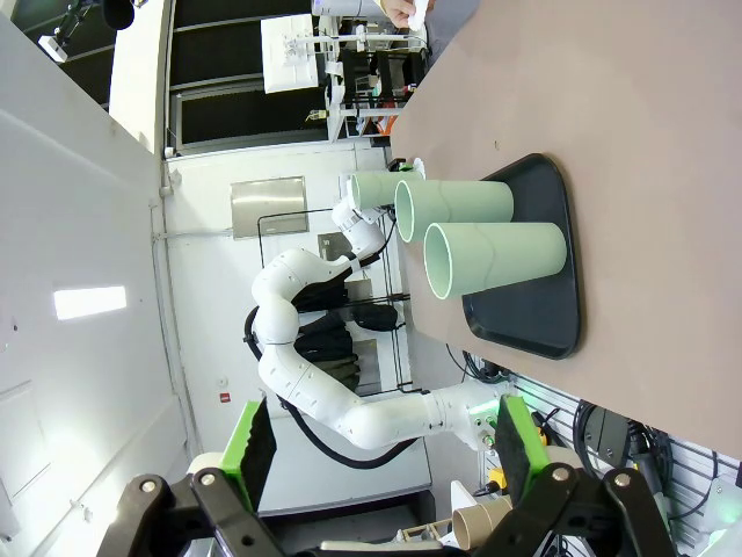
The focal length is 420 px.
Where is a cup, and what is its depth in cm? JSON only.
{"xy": [472, 258], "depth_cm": 43.5}
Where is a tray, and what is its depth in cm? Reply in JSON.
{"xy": [531, 316], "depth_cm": 57.5}
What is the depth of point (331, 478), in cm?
433.0
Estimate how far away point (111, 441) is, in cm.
222.8
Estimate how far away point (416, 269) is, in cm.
109.6
